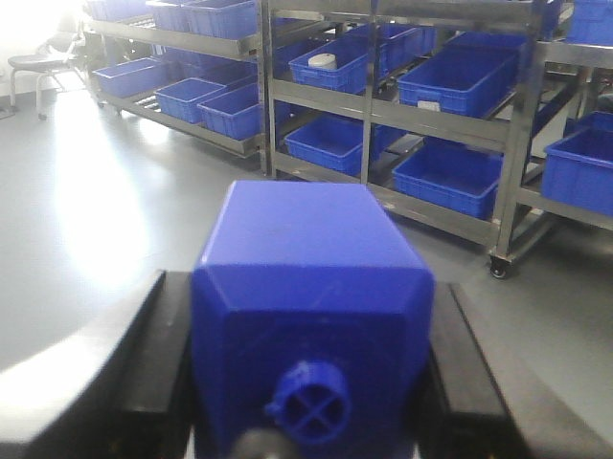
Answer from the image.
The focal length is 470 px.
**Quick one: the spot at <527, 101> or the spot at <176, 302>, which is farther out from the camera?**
the spot at <527, 101>

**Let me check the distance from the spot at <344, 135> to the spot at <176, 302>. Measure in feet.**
about 8.2 feet

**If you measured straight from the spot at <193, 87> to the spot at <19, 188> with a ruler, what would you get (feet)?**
about 4.0 feet

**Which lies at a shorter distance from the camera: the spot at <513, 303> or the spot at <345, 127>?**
the spot at <513, 303>

